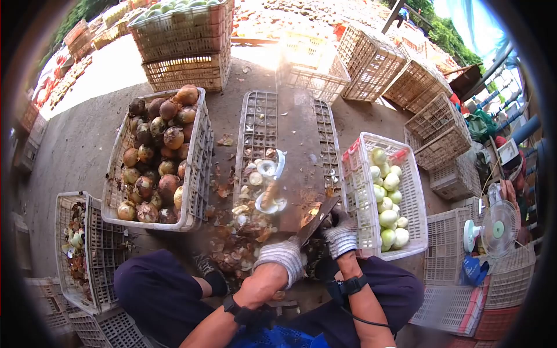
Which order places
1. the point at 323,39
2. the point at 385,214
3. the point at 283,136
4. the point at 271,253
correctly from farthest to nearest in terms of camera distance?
the point at 323,39 → the point at 385,214 → the point at 283,136 → the point at 271,253

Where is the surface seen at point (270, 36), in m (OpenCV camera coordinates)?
(-0.061, -1.271, 1.155)

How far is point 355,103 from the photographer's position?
3.588 feet

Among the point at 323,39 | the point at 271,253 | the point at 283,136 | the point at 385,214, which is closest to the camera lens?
the point at 271,253

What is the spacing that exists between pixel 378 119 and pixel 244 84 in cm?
96.4

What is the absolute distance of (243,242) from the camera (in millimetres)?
657

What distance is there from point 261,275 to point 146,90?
1337mm

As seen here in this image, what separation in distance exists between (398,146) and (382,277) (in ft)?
2.05

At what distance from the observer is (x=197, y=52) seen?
25.09 inches

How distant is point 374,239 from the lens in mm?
529

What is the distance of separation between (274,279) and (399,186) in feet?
2.69

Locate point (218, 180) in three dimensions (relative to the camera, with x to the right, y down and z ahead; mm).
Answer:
(-259, -12, 758)

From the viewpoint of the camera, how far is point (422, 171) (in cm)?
108.0

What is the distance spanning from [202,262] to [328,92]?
1.01m

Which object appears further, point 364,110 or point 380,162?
point 364,110

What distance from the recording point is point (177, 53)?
2.016 feet

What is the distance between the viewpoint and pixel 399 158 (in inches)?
30.34

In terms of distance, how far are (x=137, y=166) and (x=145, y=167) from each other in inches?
1.62

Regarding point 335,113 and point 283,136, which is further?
point 335,113

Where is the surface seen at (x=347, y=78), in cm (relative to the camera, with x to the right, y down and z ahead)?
(36.6, -55.2, 76.6)

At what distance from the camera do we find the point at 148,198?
21.19 inches

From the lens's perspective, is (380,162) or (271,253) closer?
(271,253)

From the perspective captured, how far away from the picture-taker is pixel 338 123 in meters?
1.00
